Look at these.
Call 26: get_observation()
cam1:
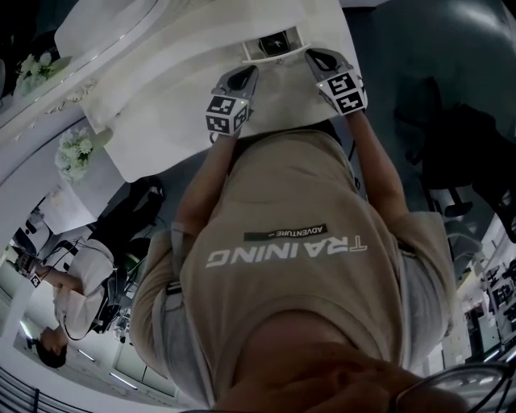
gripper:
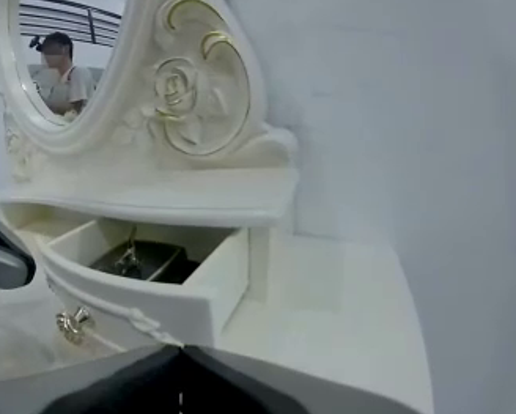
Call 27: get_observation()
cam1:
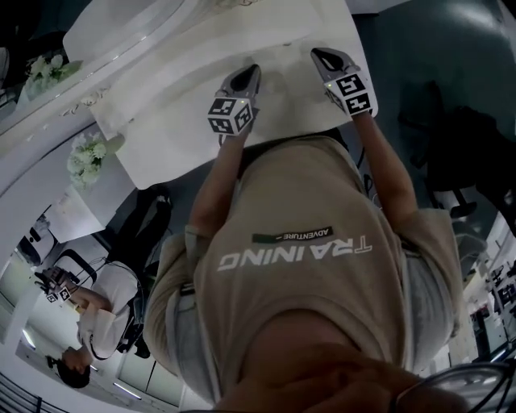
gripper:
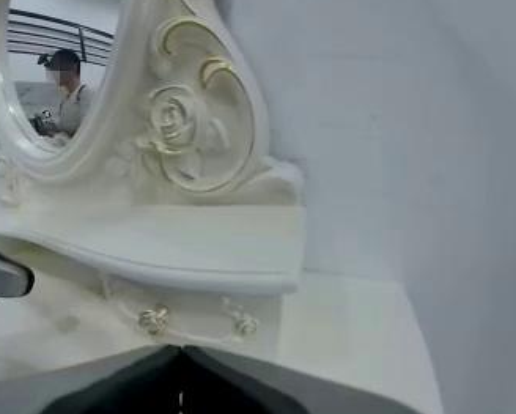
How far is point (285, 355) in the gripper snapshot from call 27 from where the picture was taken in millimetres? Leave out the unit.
182
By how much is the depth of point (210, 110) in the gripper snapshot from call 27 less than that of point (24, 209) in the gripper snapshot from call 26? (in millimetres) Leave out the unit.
120
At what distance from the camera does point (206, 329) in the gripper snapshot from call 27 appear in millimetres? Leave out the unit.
158
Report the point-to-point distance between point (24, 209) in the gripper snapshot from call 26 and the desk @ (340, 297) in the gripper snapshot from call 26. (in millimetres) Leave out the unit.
593
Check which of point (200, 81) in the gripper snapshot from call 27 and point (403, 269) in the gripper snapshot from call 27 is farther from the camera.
point (403, 269) in the gripper snapshot from call 27
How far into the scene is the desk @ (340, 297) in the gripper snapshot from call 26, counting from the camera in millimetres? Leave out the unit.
212
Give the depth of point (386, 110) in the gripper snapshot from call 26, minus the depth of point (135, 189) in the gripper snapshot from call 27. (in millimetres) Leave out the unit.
-46
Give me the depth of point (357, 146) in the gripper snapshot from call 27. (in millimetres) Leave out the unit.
245
